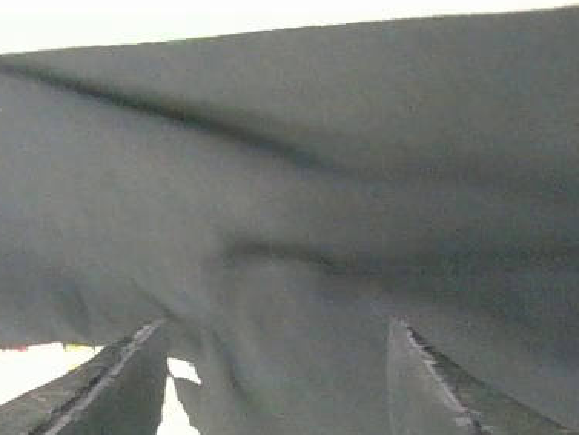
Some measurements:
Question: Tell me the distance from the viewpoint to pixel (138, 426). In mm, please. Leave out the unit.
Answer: 122

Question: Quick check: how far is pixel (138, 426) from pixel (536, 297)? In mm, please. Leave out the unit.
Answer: 123

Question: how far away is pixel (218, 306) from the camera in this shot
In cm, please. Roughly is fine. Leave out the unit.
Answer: 22

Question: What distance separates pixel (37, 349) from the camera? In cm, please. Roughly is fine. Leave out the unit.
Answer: 25

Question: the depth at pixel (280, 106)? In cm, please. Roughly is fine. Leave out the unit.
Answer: 19

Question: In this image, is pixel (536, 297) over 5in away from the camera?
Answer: yes

